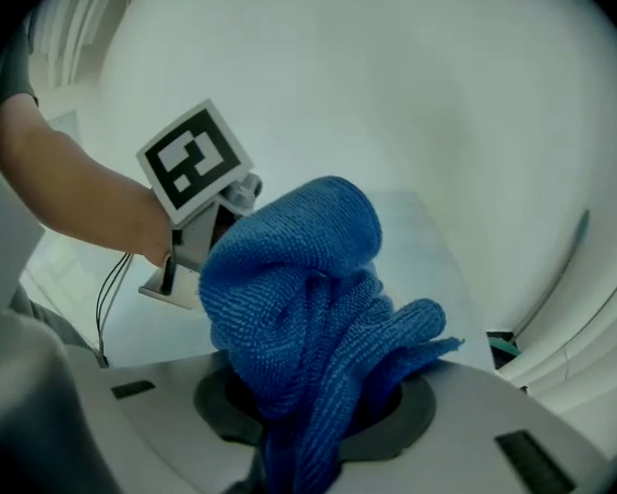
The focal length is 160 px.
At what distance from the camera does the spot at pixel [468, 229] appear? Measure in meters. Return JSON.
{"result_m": 0.39}
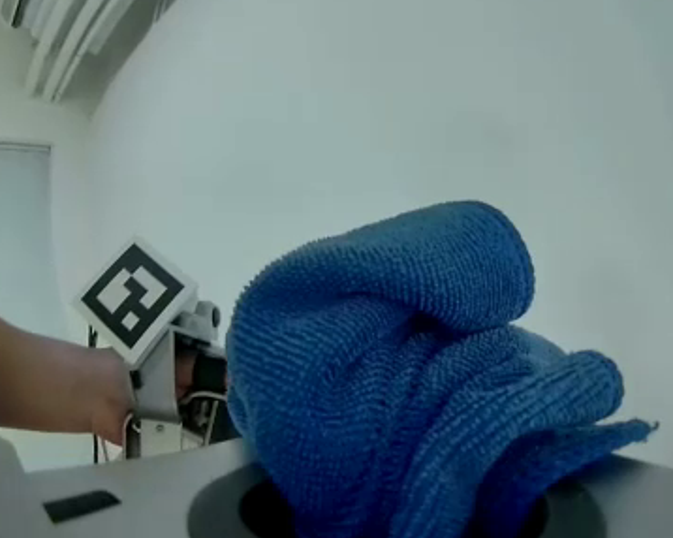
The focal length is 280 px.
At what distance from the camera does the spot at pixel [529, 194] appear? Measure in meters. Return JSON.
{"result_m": 0.47}
